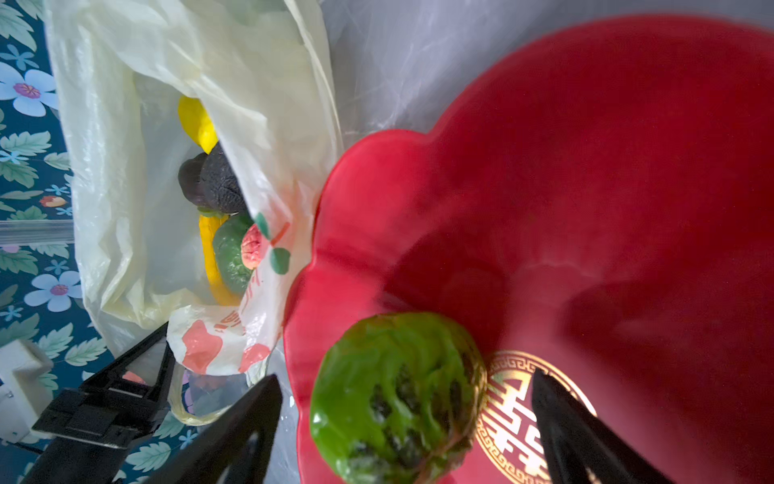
Operator: Claim one: the orange-red lettering at pixel <229, 322> sits left of the gold emblem at pixel <509, 414>. Claim two: the orange-red lettering at pixel <229, 322> sits right of the gold emblem at pixel <509, 414>. Which claim is true, the first claim or the second claim?
Robot: the first claim
Operator: Which side, right or left, should the arm veer to avoid clipping the red dish at pixel <607, 188>?
Robot: left
Operator: Does a push to the right in the image carry the gold emblem at pixel <509, 414> away from or toward the orange-red lettering at pixel <229, 322>?
Robot: away from
